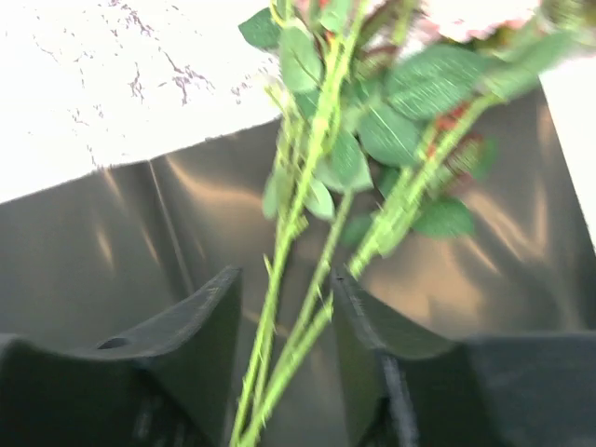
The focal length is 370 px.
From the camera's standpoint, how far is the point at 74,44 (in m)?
0.272

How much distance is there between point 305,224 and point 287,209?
2.7cm

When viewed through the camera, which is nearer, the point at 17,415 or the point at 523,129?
the point at 17,415

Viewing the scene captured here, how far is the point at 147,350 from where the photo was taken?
2.64 inches

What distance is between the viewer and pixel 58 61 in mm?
274

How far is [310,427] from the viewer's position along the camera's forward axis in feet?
0.852

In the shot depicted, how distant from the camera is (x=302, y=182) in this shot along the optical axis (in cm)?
22.1

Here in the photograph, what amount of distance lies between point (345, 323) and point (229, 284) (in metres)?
0.042

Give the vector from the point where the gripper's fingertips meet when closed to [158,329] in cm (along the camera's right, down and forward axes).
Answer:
(-2.7, 0.4, -6.5)

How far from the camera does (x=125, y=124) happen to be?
0.270 meters

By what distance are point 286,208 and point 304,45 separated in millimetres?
97

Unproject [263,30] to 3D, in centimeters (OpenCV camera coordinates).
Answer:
(-2.6, -13.4, 25.0)

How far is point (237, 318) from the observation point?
0.433ft

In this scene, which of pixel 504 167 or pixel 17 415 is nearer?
pixel 17 415

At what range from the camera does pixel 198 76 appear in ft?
0.857

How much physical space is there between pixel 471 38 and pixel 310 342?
0.691 ft

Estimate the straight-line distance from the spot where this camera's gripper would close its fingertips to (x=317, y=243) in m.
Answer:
0.107

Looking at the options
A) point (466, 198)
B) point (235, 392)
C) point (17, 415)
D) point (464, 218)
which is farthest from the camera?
point (235, 392)

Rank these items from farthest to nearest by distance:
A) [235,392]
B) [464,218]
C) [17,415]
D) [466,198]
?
[235,392], [466,198], [464,218], [17,415]

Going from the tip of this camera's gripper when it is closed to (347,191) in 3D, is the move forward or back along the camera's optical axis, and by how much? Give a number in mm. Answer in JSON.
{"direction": "forward", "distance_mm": 80}

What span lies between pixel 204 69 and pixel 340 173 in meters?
0.128

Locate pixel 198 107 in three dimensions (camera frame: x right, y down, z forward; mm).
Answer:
(-73, -85, 262)

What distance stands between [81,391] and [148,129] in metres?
0.254

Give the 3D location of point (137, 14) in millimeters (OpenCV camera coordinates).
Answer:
(-120, -155, 265)

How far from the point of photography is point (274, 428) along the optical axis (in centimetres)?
26.3

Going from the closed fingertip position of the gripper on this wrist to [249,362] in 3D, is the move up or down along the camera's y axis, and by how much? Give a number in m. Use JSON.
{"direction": "down", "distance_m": 0.079}

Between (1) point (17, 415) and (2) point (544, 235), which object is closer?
(1) point (17, 415)
